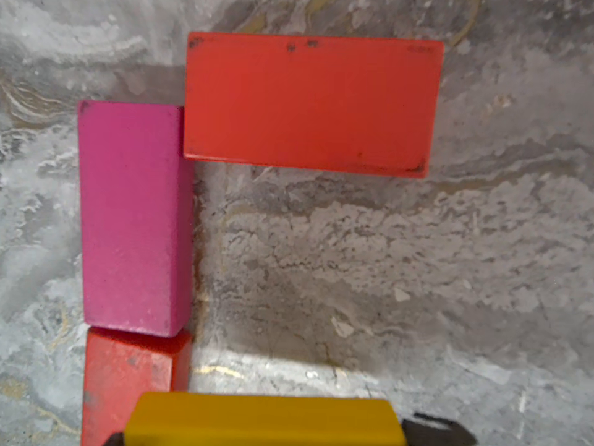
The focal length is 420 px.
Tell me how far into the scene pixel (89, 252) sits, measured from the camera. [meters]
Close to 0.112 meters.

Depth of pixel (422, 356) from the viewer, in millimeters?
About 126 millimeters from the camera.

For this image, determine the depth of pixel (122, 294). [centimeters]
I'd estimate 11.4 centimeters.

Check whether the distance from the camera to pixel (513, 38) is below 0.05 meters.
Nope

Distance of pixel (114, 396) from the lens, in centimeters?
Depth: 12.1 centimeters.

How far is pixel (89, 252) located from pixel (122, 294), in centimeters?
Somewhere around 1.4 centimeters.

